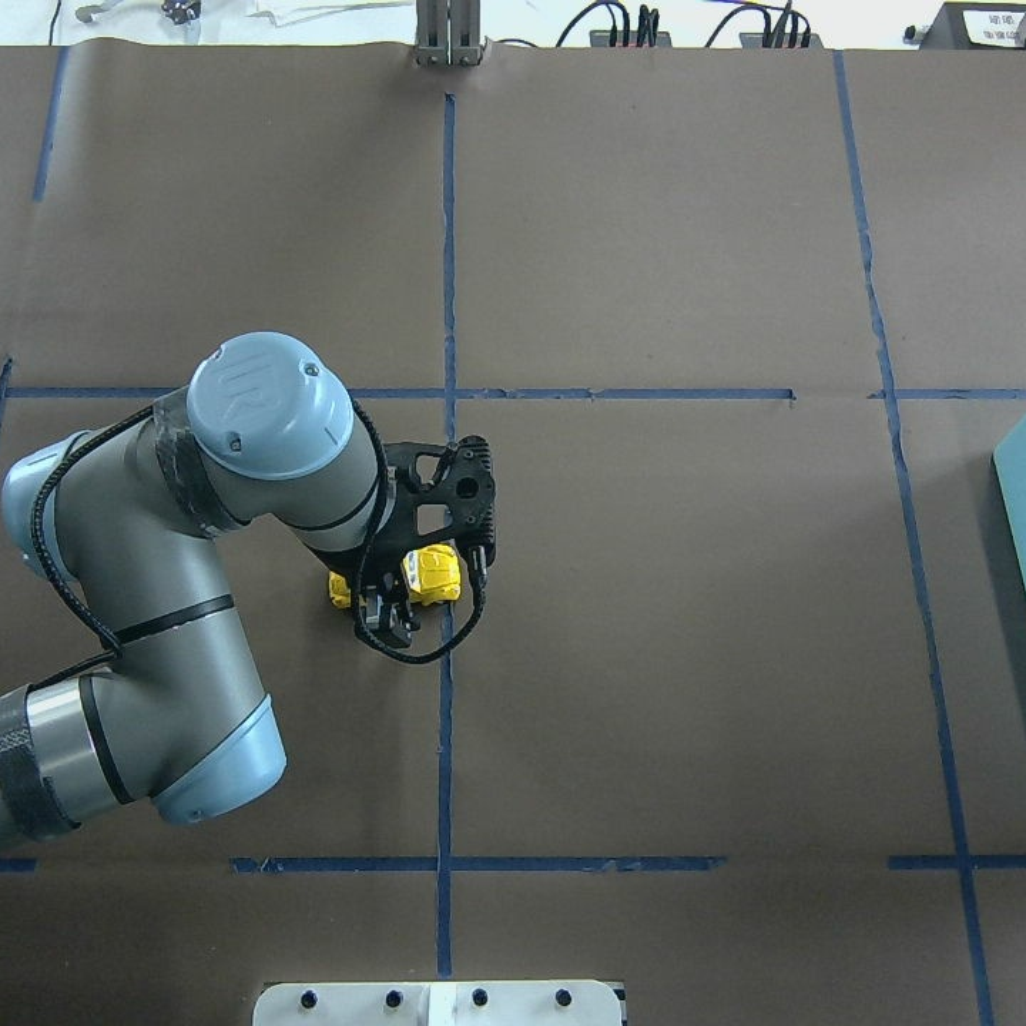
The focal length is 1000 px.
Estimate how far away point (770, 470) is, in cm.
87.2
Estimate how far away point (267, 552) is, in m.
0.848
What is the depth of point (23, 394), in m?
0.894
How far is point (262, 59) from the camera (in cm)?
103.2
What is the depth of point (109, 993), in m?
0.721
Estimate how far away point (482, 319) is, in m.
0.928
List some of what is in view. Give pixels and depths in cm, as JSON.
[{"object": "aluminium frame post", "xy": [448, 33], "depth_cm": 99.0}]
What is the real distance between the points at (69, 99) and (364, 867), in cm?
80.2
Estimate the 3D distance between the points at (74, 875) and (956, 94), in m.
1.098
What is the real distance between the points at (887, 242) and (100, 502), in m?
0.779
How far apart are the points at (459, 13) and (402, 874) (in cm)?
79.2
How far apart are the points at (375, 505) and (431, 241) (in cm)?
43.3
